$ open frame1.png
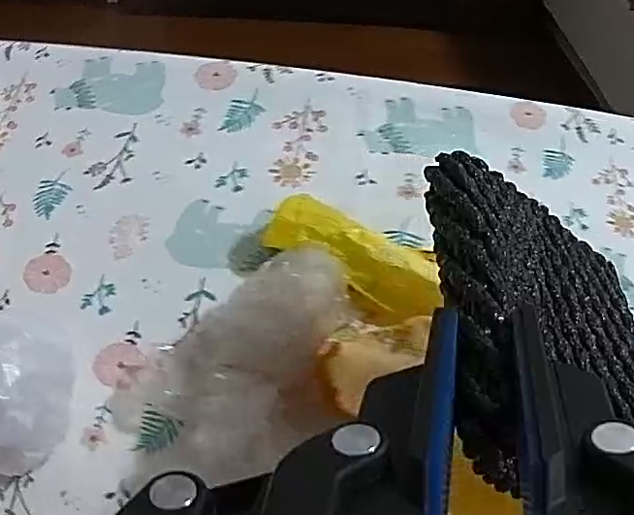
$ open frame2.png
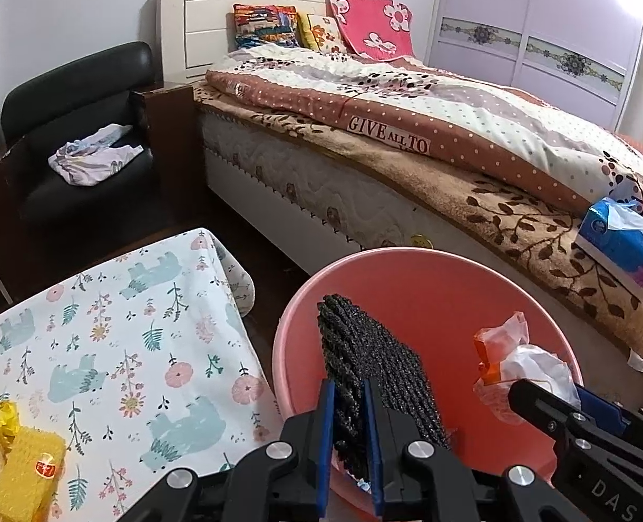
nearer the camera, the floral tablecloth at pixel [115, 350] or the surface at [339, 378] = The surface at [339, 378].
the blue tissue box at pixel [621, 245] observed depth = 277 mm.
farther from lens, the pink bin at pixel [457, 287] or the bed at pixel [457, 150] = The bed.
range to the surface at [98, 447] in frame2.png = 156 mm.
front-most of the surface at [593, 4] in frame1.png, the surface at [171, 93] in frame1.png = The surface at [171, 93] in frame1.png.
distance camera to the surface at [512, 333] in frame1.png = 114 mm.
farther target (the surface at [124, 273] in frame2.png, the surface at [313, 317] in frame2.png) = The surface at [124, 273] in frame2.png.
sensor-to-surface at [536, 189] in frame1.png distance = 310 mm.
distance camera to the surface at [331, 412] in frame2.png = 91 mm.
